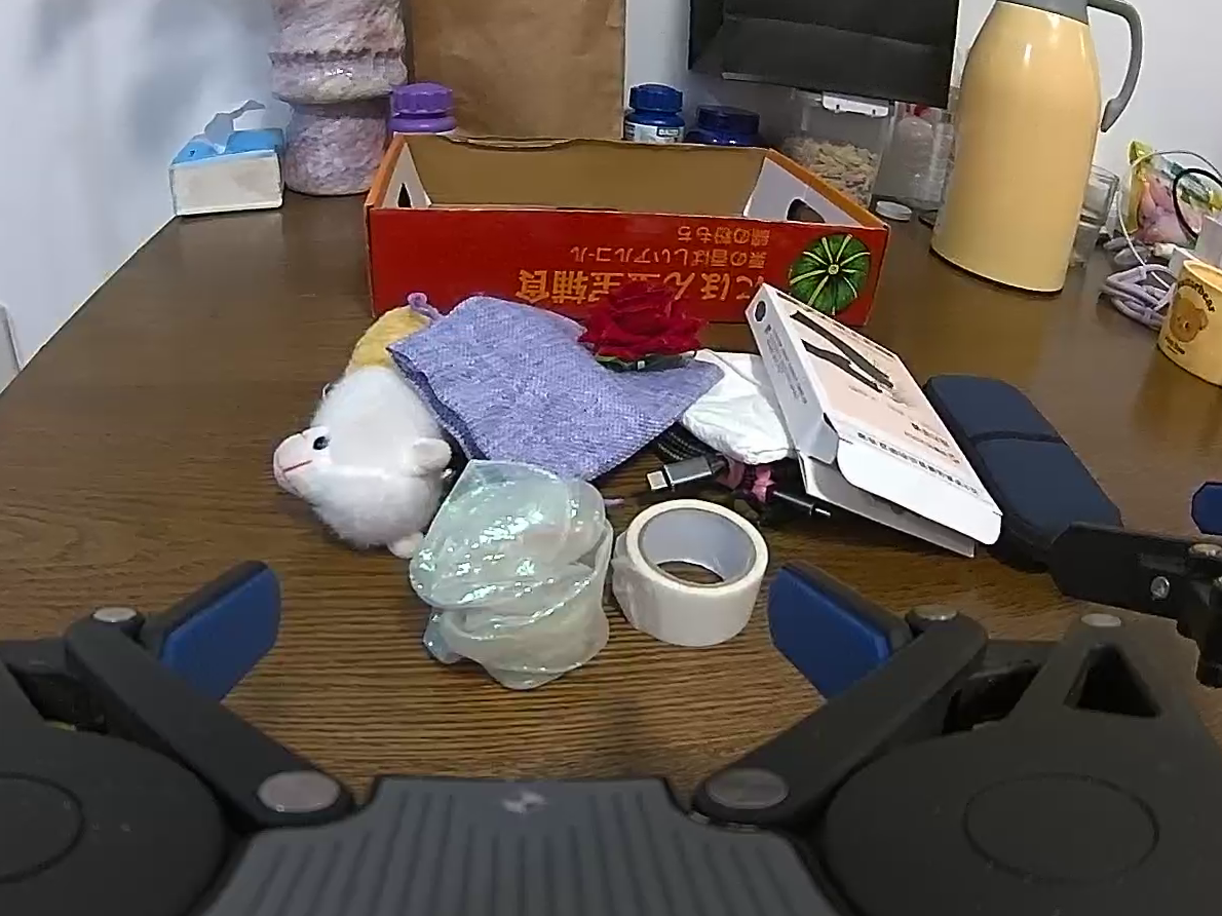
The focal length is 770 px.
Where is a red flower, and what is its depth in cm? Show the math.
Location: (642, 321)
Opposite edges: (587, 320), (697, 320)
Apparent span = 697 - 587 = 110 px
Actual span ~ 5.1 cm
Distance from the camera = focal length * actual span / apparent span = 770 * 5.1 / 110 = 35.7 cm
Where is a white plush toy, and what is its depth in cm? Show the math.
Location: (368, 465)
Opposite edges: (325, 523), (426, 408)
Apparent span = sqrt((426 - 325)**2 + (523 - 408)**2) = 153 px
Actual span ~ 5.6 cm
Distance from the camera = focal length * actual span / apparent span = 770 * 5.6 / 153 = 28.2 cm
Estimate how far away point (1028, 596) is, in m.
0.26
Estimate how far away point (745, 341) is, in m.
0.44
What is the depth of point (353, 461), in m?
0.26
